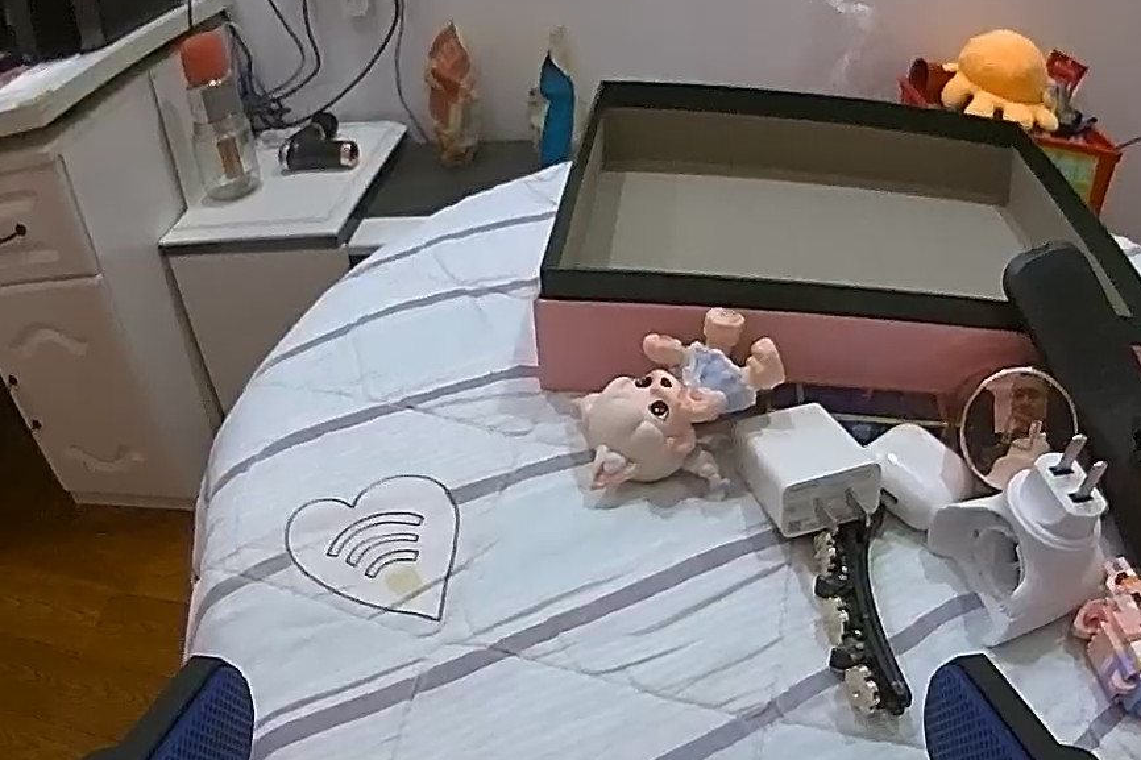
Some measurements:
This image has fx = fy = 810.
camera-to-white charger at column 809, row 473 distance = 10.8 inches
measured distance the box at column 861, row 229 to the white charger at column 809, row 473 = 9.3 inches
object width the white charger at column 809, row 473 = 1.8 inches
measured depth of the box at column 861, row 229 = 17.8 inches
